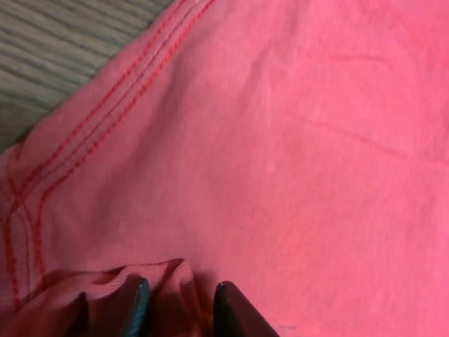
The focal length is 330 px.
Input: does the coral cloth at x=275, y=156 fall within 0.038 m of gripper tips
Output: nope
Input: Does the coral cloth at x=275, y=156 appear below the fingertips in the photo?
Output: nope
